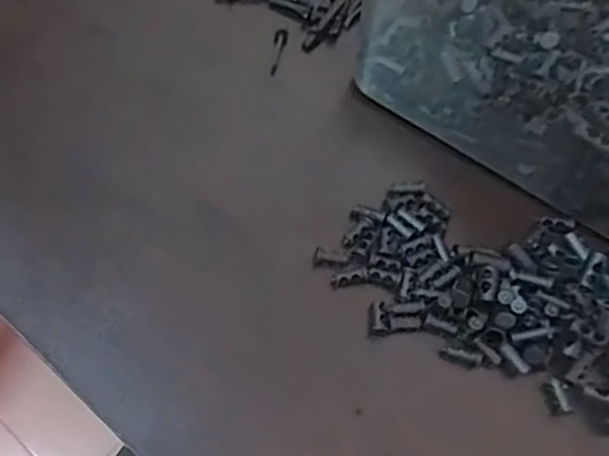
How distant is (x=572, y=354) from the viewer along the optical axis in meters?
0.322

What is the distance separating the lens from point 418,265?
0.338 m

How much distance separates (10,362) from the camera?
3.199 feet

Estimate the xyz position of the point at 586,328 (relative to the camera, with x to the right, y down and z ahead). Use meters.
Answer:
(0.122, 0.047, 0.319)

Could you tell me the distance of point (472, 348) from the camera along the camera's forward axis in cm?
32.2

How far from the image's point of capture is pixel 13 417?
0.966m

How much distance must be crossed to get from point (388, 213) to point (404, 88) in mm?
67

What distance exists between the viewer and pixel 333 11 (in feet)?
1.330

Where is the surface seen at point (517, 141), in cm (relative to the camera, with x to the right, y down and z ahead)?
(10.0, -4.1, 34.9)

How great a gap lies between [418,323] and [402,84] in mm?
126

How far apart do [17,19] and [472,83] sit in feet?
1.022

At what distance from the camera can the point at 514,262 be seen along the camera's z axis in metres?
0.342

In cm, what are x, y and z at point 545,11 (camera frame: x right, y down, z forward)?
(12.5, -11.7, 39.8)

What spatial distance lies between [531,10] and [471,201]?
0.368 ft

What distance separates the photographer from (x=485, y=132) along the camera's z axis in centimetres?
35.3

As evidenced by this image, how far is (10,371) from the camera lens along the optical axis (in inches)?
38.27

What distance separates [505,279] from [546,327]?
0.098 ft
